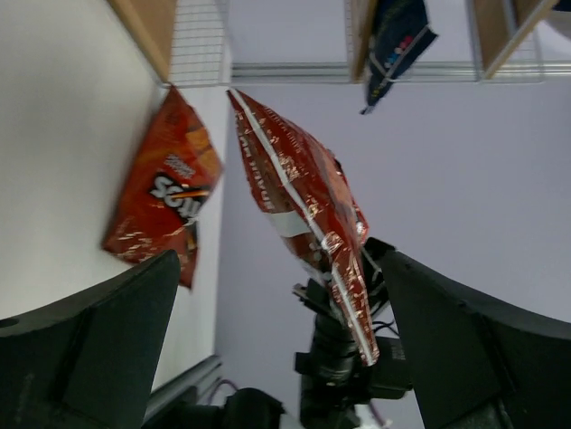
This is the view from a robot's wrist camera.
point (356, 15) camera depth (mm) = 369
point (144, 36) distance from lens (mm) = 380
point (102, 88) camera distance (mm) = 322
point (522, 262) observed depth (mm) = 810
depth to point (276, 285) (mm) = 833
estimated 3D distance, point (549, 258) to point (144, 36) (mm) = 929
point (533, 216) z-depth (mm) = 830
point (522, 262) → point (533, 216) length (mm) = 116
